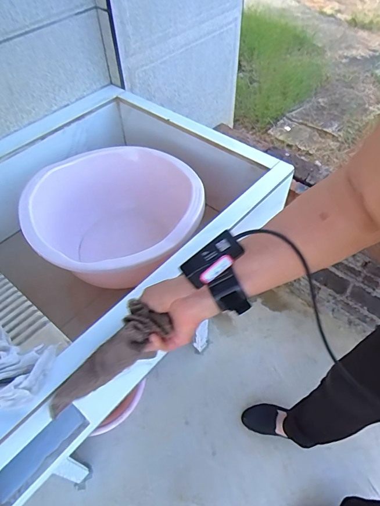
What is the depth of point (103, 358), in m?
0.407
